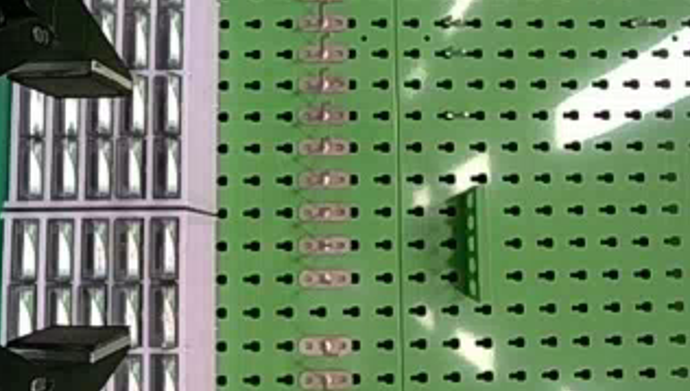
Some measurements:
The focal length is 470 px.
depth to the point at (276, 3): 0.754 m
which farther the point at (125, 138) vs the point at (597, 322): the point at (597, 322)
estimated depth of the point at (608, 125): 0.747 m
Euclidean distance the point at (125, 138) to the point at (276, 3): 0.340 m
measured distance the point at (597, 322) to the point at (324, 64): 0.576 m
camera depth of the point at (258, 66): 0.742 m
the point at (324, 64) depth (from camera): 0.745 m
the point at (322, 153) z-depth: 0.729 m
